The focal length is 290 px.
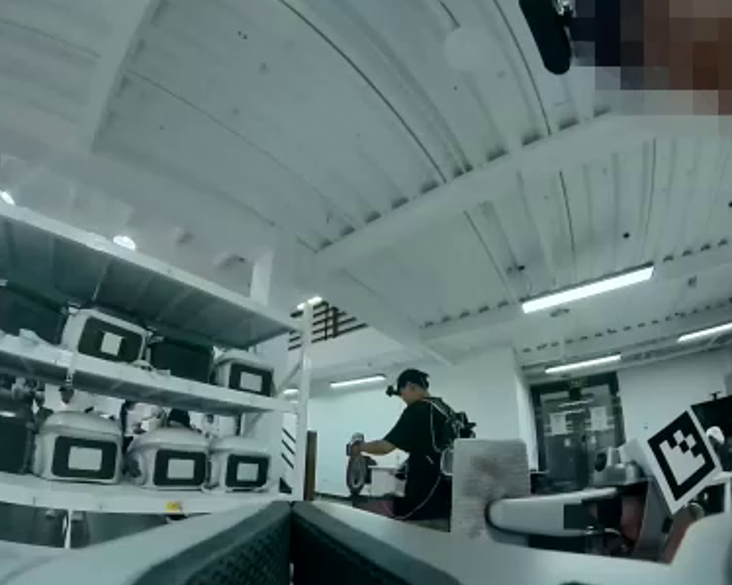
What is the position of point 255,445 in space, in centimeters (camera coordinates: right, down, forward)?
(-49.4, 70.5, 117.1)

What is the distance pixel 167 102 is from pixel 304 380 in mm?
1737

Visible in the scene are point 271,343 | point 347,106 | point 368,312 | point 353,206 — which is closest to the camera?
point 347,106

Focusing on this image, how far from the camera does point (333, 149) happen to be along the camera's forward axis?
6.059ft

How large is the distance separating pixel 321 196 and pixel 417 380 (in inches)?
57.45

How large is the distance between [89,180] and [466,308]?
12.788 ft

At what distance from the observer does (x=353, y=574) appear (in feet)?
0.193

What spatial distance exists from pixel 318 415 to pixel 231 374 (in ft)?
15.924

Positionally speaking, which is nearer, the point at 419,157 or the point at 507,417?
the point at 419,157

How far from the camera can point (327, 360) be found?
498.2 centimetres

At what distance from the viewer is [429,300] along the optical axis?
3.559 m

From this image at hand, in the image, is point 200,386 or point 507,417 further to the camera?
point 507,417

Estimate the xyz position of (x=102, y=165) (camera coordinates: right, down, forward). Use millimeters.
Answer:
(-1501, -876, 1321)

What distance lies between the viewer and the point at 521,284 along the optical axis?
10.841 feet

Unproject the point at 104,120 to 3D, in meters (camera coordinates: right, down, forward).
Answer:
(-1.385, -1.100, 1.210)

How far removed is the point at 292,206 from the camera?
2212mm

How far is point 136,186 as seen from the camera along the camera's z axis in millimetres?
1477

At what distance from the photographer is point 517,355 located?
499.3 centimetres

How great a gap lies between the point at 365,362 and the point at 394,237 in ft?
10.264

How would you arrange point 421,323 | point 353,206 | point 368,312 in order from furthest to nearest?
point 421,323, point 368,312, point 353,206

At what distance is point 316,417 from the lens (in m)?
5.546

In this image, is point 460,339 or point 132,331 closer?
point 132,331

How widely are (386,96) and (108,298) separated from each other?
5.867 feet
